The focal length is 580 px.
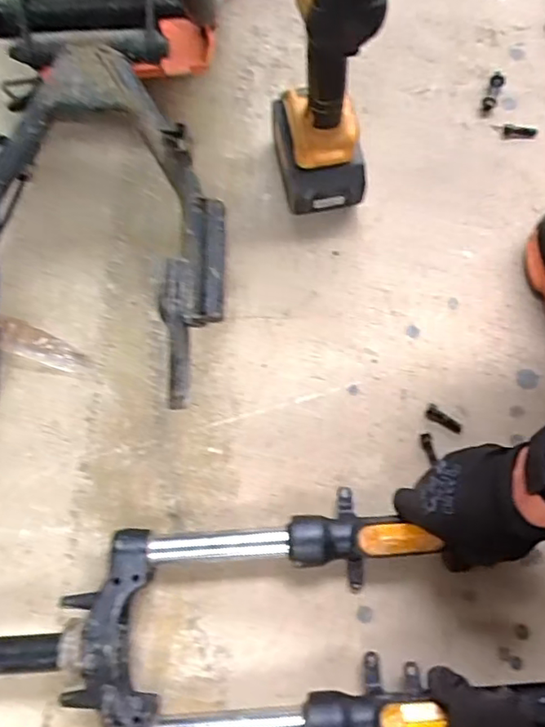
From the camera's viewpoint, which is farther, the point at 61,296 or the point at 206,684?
the point at 61,296

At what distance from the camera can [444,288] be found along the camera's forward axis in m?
0.601

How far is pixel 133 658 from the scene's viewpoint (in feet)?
1.636

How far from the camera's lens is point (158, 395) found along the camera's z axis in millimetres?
571

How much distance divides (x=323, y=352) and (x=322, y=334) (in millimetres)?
19

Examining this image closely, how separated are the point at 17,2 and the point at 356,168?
1.137 ft

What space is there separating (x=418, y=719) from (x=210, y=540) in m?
0.207

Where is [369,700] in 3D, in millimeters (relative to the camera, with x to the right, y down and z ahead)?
(75, 260, 448)

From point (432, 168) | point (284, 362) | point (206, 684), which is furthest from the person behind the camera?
point (432, 168)

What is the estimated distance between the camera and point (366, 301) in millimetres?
600

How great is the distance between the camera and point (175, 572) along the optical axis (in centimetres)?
51.5

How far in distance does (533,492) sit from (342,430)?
224mm

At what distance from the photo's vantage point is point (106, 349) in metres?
0.592

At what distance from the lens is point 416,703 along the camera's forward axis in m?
0.432

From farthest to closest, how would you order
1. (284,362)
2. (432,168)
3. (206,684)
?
(432,168), (284,362), (206,684)

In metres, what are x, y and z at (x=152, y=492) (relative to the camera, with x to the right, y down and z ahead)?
(-0.112, 0.121, 0.541)

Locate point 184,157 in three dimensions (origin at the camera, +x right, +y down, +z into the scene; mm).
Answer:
(-75, -177, 498)

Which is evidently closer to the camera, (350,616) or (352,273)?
(350,616)

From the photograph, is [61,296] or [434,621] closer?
[434,621]

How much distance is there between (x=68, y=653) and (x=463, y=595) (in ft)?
1.080

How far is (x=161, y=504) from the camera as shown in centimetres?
53.7

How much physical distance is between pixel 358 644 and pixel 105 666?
20.8 centimetres

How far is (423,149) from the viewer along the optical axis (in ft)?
2.139
